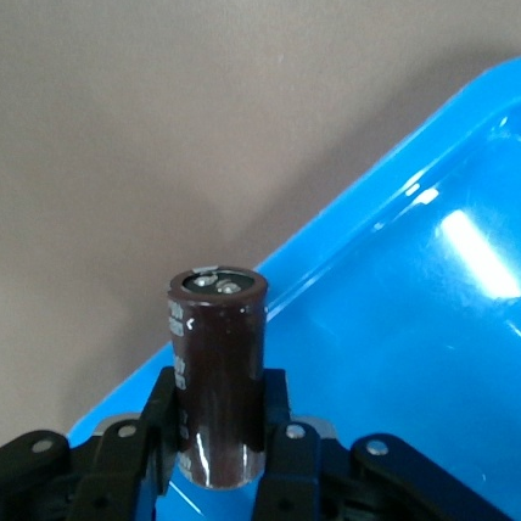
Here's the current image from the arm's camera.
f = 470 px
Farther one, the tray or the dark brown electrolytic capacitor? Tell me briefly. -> The tray is further away.
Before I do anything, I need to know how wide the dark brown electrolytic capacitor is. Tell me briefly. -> I'd put it at 1.0 inches.
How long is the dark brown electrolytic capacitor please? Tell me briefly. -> 2.7 inches.
